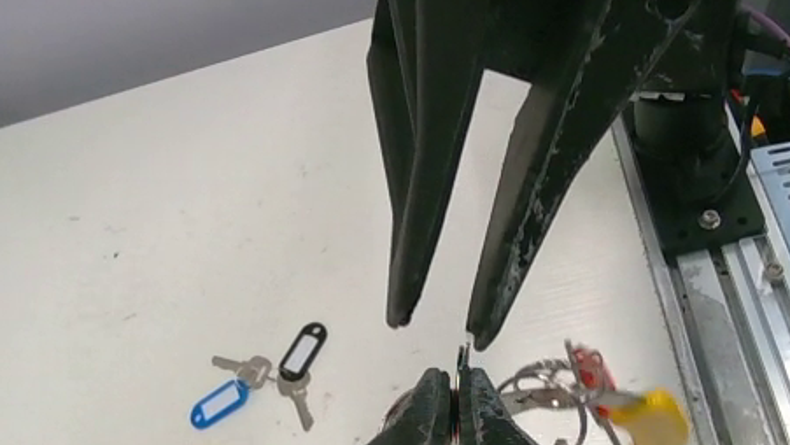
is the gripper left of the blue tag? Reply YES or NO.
NO
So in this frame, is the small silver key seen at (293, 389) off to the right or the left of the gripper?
left
